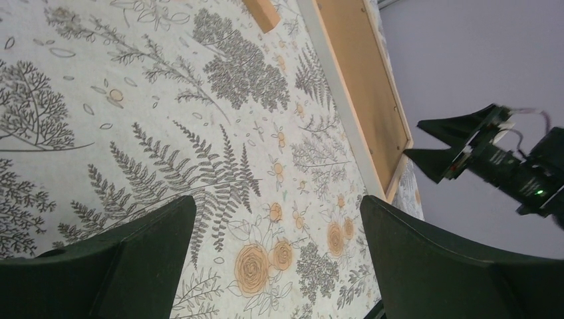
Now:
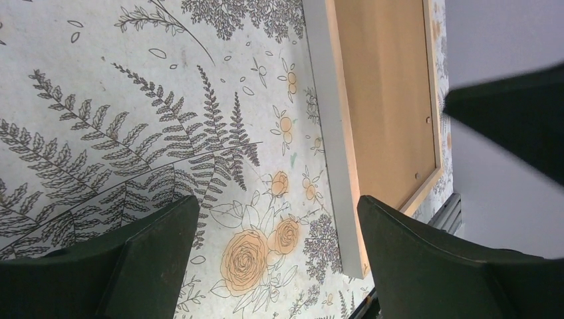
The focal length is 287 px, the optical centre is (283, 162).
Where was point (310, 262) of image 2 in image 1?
[303, 282]
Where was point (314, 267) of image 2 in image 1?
[306, 287]
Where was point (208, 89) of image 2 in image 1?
[226, 139]
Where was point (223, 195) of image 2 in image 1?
[236, 214]
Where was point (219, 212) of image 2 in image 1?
[233, 227]
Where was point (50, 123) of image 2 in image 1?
[139, 153]
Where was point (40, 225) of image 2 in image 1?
[128, 215]
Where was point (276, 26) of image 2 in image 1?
[268, 102]
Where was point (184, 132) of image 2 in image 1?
[211, 166]
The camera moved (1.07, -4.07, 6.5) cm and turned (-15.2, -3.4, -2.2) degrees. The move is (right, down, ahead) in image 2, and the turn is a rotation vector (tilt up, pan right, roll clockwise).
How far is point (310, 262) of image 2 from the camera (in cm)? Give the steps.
Match in image 1: (303, 282)
Lens distortion: small
Without the rotation = (303, 282) rotated by (15.2, 3.4, 2.2) degrees = (315, 201)
Parallax in y = 201 - 262 = -61 px
Pixels from centre = 201 - 162 = 39 px
Depth = (focal length * move down - pixels from centre * move ahead) / parallax = (287 * (-4.07) - 39 * 6.5) / (-61) = (-1168.09 - 253.5) / (-61) = -1421.59 / (-61) = 23.3 cm
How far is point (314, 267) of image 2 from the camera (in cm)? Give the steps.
Match in image 1: (306, 287)
Lens distortion: small
Without the rotation = (306, 287) rotated by (15.2, 3.4, 2.2) degrees = (318, 206)
Parallax in y = 206 - 267 = -61 px
Pixels from centre = 206 - 162 = 44 px
Depth = (focal length * move down - pixels from centre * move ahead) / parallax = (287 * (-4.07) - 44 * 6.5) / (-61) = (-1168.09 - 286) / (-61) = -1454.09 / (-61) = 23.8 cm
